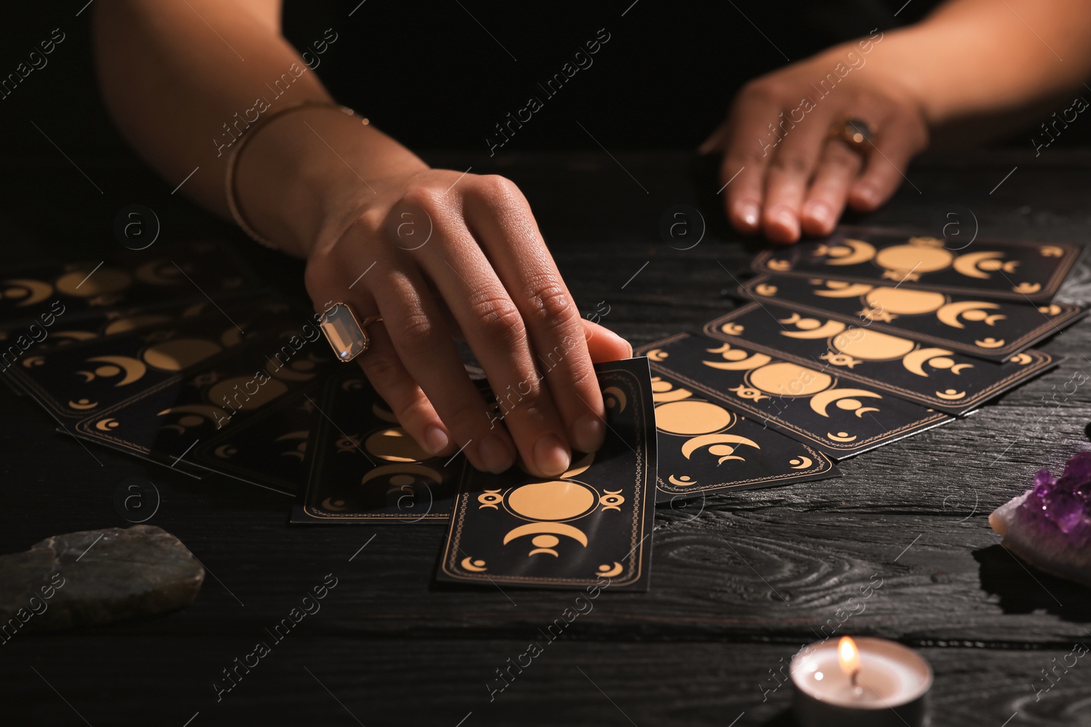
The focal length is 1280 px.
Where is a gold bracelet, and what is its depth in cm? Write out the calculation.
Position in the image: (239, 150)
Edge pixels: (232, 217), (305, 101)
Size in the image = √((305 - 232)² + (217 - 101)²) = 137 px
Real size ≈ 6.0 cm
Depth = focal length × real size / size in the image = 1280 × 6.0 / 137 = 56.1 cm
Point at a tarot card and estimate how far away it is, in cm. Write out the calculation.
Position in the image: (878, 356)
Edge pixels: (721, 323), (1049, 368)
Size in the image = √((1049 - 721)² + (368 - 323)²) = 331 px
Real size ≈ 12.1 cm
Depth = focal length × real size / size in the image = 1280 × 12.1 / 331 = 46.8 cm
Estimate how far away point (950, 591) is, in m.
0.352
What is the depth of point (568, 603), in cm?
35.4
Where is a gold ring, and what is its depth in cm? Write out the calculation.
Position in the image: (346, 330)
Edge pixels: (330, 306), (360, 353)
Size in the image = √((360 - 330)² + (353 - 306)²) = 56 px
Real size ≈ 1.9 cm
Depth = focal length × real size / size in the image = 1280 × 1.9 / 56 = 43.4 cm
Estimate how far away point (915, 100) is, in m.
0.642
